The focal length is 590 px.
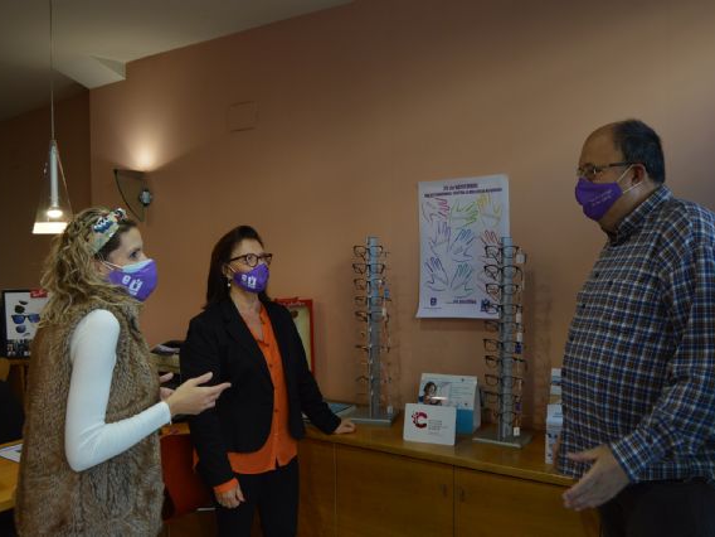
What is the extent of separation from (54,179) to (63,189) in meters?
0.07

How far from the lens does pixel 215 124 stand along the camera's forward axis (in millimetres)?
3385

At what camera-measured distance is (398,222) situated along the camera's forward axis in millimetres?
2709

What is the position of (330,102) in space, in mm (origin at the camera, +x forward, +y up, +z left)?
(2906, 812, 132)

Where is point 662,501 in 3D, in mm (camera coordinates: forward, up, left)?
(1276, -507, -666)

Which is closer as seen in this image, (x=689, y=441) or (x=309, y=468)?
(x=689, y=441)

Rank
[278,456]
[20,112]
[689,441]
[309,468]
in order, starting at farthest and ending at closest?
1. [20,112]
2. [309,468]
3. [278,456]
4. [689,441]

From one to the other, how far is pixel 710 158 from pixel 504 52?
2.92 feet

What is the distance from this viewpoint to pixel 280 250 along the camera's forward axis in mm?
3124

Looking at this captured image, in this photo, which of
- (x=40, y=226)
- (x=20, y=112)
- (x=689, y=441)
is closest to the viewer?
(x=689, y=441)

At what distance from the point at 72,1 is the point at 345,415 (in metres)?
2.40

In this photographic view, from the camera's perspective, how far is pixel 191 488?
2100mm

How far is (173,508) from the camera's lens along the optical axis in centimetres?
207

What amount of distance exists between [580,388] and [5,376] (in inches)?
141

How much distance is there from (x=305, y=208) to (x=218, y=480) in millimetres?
1496

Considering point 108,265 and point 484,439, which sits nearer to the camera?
point 108,265

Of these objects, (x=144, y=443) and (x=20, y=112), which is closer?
(x=144, y=443)

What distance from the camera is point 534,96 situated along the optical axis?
2330mm

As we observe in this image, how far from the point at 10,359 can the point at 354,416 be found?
2369mm

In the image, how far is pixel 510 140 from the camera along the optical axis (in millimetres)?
2400

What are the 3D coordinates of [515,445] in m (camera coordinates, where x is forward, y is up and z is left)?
(2.15, -0.65, -0.58)

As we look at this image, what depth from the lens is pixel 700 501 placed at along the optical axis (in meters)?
1.25

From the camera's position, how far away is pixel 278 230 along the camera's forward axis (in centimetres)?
313
